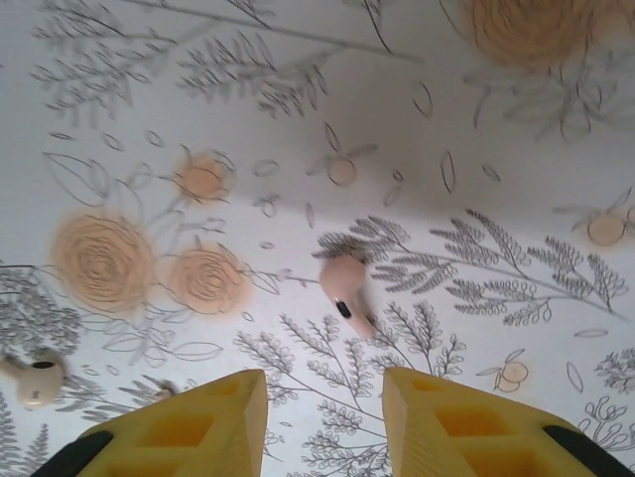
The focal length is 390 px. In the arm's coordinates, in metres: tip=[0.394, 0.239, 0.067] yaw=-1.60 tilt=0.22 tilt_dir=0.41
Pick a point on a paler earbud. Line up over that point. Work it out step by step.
Paler earbud: pixel (35, 382)
Going straight down, the gripper lands at: (335, 305)
Offset right in the image ~ -0.120 m
Offset up in the image ~ -0.034 m
Image right, in the arm's axes = (cos(yaw), sin(yaw)) = (cos(-1.60), sin(-1.60)) = (-0.029, -1.000)
Image up, in the arm's axes = (-sin(yaw), cos(yaw)) = (1.000, -0.029)
Move = offset right * image right + offset up * image up = -0.120 * (-0.029, -1.000) + (-0.034) * (1.000, -0.029) = (-0.031, 0.121) m
Target = tip + move = (0.394, 0.239) + (-0.031, 0.121) = (0.363, 0.360) m
Distance to move = sqrt((-0.031)**2 + 0.121**2) = 0.125 m
Already lined up (within 0.02 m)? 0.125 >= 0.02, so no
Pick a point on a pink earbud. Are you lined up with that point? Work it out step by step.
Pink earbud: pixel (346, 290)
Going straight down, the gripper lands at: (335, 305)
Offset right in the image ~ 0.004 m
Offset up in the image ~ 0.006 m
Image right, in the arm's axes = (cos(yaw), sin(yaw)) = (cos(-1.60), sin(-1.60)) = (-0.029, -1.000)
Image up, in the arm's axes = (-sin(yaw), cos(yaw)) = (1.000, -0.029)
Move = offset right * image right + offset up * image up = 0.004 * (-0.029, -1.000) + 0.006 * (1.000, -0.029) = (0.006, -0.004) m
Target = tip + move = (0.394, 0.239) + (0.006, -0.004) = (0.400, 0.235) m
Distance to move = sqrt(0.006**2 + (-0.004)**2) = 0.007 m
Lined up (within 0.02 m)? 0.007 < 0.02, so yes
